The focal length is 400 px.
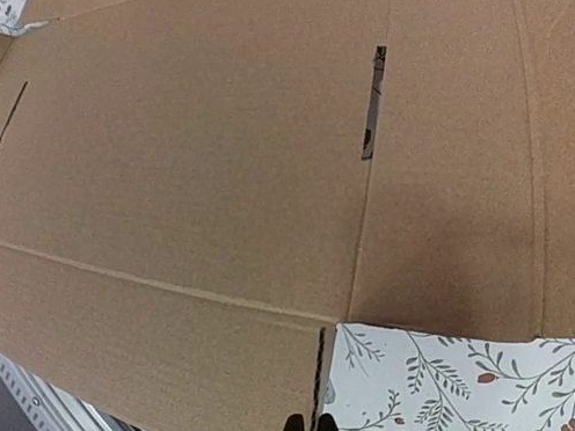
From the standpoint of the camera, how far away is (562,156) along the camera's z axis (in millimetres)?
121

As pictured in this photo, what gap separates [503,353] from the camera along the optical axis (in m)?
0.195

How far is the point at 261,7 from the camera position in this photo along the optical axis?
7.80 inches

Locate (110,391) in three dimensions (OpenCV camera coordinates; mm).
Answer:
(-80, 78, 153)

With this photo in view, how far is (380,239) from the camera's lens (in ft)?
0.454

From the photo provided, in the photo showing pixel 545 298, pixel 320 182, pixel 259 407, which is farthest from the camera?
pixel 320 182

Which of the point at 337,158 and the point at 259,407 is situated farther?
the point at 337,158

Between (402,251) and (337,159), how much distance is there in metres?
0.046

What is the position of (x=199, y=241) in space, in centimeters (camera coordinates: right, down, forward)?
(-3.7, 1.1, 16.3)

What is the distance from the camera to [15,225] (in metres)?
0.206

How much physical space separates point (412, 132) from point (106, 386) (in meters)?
0.171

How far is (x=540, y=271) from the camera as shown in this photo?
114mm

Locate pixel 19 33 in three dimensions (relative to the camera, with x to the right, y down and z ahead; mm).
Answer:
(-256, -174, 289)

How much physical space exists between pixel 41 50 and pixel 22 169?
0.113m

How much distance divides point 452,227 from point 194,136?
122 millimetres

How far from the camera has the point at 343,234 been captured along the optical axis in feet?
0.472

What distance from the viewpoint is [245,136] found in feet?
0.570

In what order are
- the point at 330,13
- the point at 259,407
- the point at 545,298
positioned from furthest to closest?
the point at 330,13, the point at 259,407, the point at 545,298

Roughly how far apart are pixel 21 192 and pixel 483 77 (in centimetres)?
26.5

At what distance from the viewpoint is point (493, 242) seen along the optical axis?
0.124 meters

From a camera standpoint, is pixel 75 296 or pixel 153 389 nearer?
pixel 153 389

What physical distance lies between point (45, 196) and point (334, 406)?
0.718 feet

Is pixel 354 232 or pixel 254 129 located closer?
pixel 354 232
